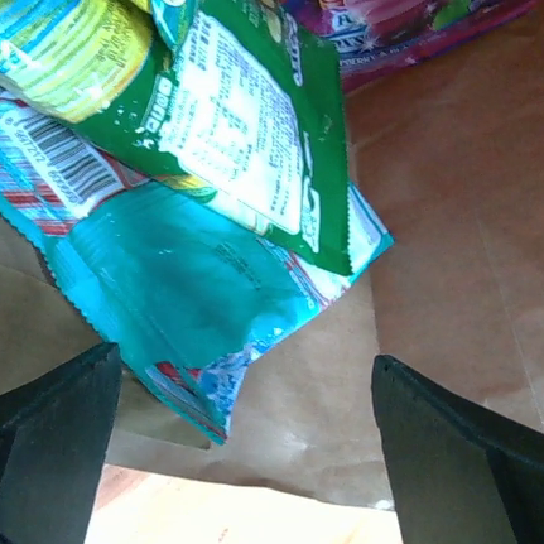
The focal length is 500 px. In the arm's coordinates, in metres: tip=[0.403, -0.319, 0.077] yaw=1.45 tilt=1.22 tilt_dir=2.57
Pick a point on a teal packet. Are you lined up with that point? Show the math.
Teal packet: at (197, 299)
Spot straight below the gripper: (180, 357)
Gap right in the picture ~ 0.005 m
Gap up in the picture ~ 0.020 m
Picture right, in the arm's axes = (cos(yaw), sin(yaw)) = (cos(1.45), sin(1.45)) = (0.121, 0.993)
Picture up, in the arm's axes = (-sin(yaw), cos(yaw)) = (-0.993, 0.121)
Move = gap right * picture right + gap up * picture up = 0.005 * (0.121, 0.993) + 0.020 * (-0.993, 0.121) = (-0.019, 0.007) m
Target = tip + move = (0.403, -0.319) + (-0.019, 0.007) = (0.384, -0.312) m
Length of the move = sqrt((-0.019)**2 + 0.007**2) = 0.02025 m
Lined up (within 0.02 m)? 0.02025 >= 0.02, so no
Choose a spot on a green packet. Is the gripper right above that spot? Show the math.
Green packet: at (231, 116)
Spot straight below the gripper: (180, 357)
Gap right in the picture ~ 0.000 m
Gap up in the picture ~ 0.081 m
Picture right, in the arm's axes = (cos(yaw), sin(yaw)) = (cos(1.45), sin(1.45)) = (0.121, 0.993)
Picture up, in the arm's axes = (-sin(yaw), cos(yaw)) = (-0.993, 0.121)
Move = gap right * picture right + gap up * picture up = 0.000 * (0.121, 0.993) + 0.081 * (-0.993, 0.121) = (-0.080, 0.010) m
Target = tip + move = (0.403, -0.319) + (-0.080, 0.010) = (0.323, -0.309) m
Length of the move = sqrt((-0.080)**2 + 0.010**2) = 0.081 m
Lined up (within 0.02 m)? 0.081 >= 0.02, so no
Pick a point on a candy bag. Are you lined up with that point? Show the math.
Candy bag: at (383, 30)
Spot straight below the gripper: (180, 357)
Gap right in the picture ~ 0.117 m
Gap up in the picture ~ 0.179 m
Picture right, in the arm's axes = (cos(yaw), sin(yaw)) = (cos(1.45), sin(1.45)) = (0.121, 0.993)
Picture up, in the arm's axes = (-sin(yaw), cos(yaw)) = (-0.993, 0.121)
Move = gap right * picture right + gap up * picture up = 0.117 * (0.121, 0.993) + 0.179 * (-0.993, 0.121) = (-0.164, 0.138) m
Target = tip + move = (0.403, -0.319) + (-0.164, 0.138) = (0.239, -0.181) m
Length of the move = sqrt((-0.164)**2 + 0.138**2) = 0.214 m
Lined up (within 0.02 m)? 0.214 >= 0.02, so no
